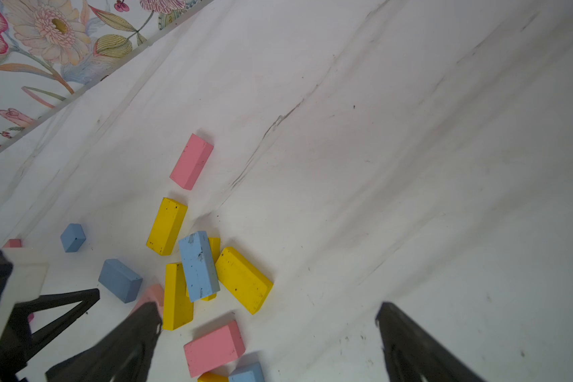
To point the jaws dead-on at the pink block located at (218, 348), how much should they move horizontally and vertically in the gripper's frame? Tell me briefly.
Move the gripper 4.8cm to the left and 14.1cm down.
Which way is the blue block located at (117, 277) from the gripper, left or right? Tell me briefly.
Pretty sure it's left.
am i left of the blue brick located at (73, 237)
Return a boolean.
False
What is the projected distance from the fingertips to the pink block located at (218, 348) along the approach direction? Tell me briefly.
Around 7.1cm to go.
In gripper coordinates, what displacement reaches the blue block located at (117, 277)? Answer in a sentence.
It's 19.2cm to the left, 13.6cm down and 14.9cm forward in the gripper's frame.
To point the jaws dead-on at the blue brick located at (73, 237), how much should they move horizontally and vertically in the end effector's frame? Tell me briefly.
Move 29.4cm to the left and 12.5cm down.
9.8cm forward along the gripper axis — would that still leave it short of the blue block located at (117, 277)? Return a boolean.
True
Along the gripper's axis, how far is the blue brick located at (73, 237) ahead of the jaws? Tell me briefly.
21.0cm ahead.
